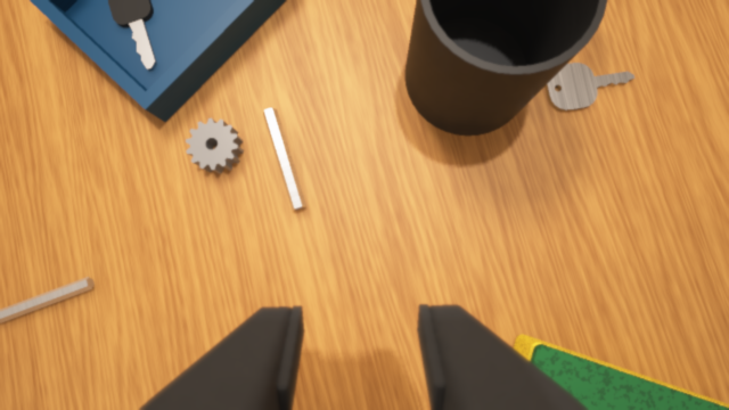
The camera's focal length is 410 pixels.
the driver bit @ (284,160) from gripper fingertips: 14.6 centimetres
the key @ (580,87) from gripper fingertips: 20.3 centimetres
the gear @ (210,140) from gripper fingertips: 16.8 centimetres
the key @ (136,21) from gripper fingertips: 23.5 centimetres
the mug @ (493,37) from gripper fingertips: 19.9 centimetres
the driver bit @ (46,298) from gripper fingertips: 21.1 centimetres
